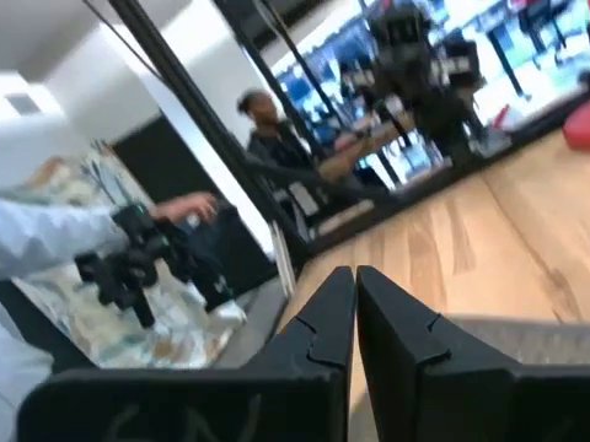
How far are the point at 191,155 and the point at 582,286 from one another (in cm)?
347.4

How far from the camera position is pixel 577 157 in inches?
19.94

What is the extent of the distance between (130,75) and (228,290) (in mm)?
3432

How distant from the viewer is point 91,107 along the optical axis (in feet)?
12.67

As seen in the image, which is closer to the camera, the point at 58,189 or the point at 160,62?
the point at 160,62

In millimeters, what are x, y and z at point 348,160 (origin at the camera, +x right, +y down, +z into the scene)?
(241, -270, 1765)

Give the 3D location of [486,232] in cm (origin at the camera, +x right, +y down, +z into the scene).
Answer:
(24.1, 1.5, 48.6)

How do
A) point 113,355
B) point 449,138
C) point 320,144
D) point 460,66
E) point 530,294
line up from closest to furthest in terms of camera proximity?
point 530,294 → point 460,66 → point 449,138 → point 320,144 → point 113,355

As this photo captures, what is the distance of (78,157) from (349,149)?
7.798 feet

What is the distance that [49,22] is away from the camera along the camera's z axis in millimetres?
3531

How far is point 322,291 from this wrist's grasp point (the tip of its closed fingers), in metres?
0.03

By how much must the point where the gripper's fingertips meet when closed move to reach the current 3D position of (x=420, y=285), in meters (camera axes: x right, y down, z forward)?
(0.135, 0.060, 0.369)

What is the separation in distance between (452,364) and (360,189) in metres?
0.70

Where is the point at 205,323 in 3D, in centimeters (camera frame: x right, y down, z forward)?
(-69.3, 80.7, 319.5)

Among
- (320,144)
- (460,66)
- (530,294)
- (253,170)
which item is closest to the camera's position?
(530,294)

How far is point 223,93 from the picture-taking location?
13.148 feet

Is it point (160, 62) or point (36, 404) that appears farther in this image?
point (160, 62)

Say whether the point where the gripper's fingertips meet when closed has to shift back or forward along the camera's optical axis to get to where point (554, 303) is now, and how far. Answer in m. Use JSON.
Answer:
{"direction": "forward", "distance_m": 0.215}

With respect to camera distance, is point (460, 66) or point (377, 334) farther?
point (460, 66)

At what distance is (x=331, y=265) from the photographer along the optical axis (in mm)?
714

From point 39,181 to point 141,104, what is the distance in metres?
1.25

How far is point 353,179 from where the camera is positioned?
1.81 meters

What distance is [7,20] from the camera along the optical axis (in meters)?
3.25

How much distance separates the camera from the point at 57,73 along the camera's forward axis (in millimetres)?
3850

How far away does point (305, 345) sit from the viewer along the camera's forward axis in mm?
64

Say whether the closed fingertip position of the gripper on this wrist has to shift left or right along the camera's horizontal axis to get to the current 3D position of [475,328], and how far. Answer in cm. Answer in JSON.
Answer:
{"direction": "right", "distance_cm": 14.8}

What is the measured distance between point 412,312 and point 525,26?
4933mm
